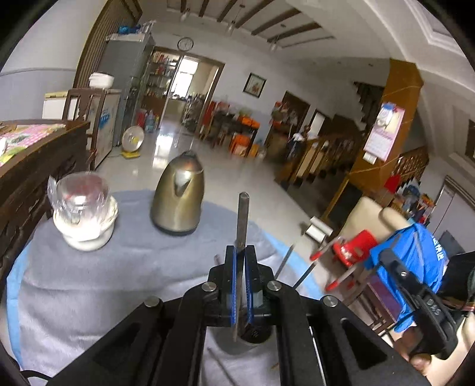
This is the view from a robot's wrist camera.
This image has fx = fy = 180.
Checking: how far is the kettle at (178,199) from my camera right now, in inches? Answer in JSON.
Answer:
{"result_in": 17.6}
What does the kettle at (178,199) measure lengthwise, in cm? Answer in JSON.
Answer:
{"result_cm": 23.1}
